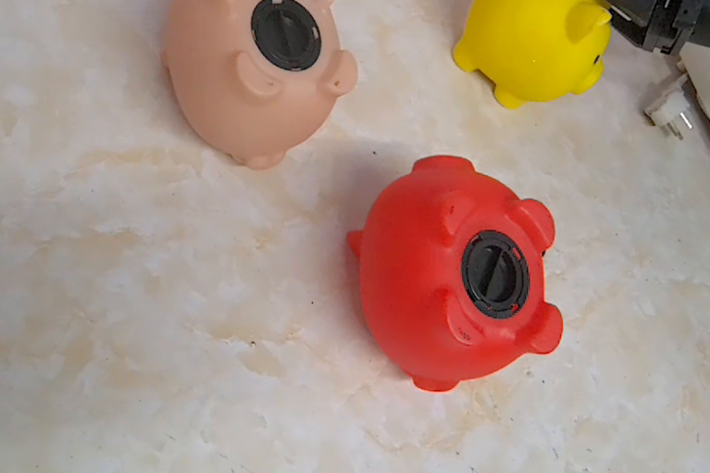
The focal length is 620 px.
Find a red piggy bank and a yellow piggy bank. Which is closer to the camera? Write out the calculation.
Red piggy bank: pixel (451, 243), depth: about 31.7 cm
Yellow piggy bank: pixel (538, 20), depth: about 46.6 cm
Comparison: 31.7 < 46.6
Closer to the camera: red piggy bank
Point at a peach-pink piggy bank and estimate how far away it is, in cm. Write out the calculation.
Pixel: (260, 67)
Opposite edges: (170, 76), (337, 32)
Size in pixels = sqrt((337 - 170)^2 + (76 - 32)^2) = 173 px
Real size: about 9.9 cm
Depth = focal length * real size / size in pixels = 620 * 9.9 / 173 = 35.5 cm
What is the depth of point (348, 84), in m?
0.352
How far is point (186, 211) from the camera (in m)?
0.378
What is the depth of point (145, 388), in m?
0.324
